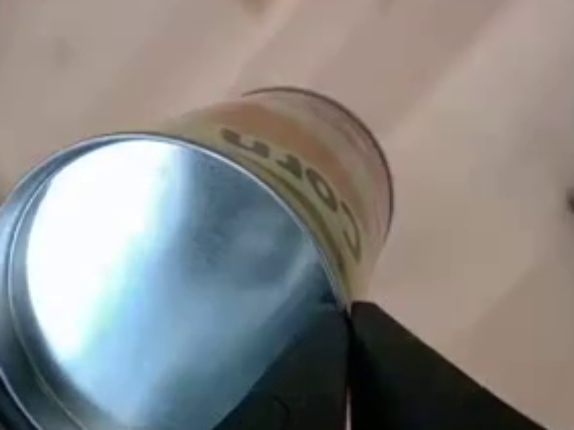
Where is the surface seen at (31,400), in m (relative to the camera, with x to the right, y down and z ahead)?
(-0.048, 0.035, 0.122)

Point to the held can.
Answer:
(165,299)

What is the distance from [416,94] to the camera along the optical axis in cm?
33.0

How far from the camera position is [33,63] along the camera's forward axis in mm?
373

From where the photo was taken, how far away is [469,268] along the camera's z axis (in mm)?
324

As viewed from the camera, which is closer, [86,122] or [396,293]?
[396,293]

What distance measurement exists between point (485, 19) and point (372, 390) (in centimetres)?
28.3

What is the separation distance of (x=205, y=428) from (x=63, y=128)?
285 millimetres

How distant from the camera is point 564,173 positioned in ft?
1.03

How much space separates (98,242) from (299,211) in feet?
0.13

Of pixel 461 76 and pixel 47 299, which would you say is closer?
pixel 47 299

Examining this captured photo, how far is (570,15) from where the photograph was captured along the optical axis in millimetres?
316

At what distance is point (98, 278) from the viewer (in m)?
0.12

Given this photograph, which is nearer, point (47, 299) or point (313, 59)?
point (47, 299)

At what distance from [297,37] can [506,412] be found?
29.7 centimetres

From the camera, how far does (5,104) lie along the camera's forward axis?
1.237ft

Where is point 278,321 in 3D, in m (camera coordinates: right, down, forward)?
(-0.001, 0.019, 0.120)

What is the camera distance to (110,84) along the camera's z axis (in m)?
0.36
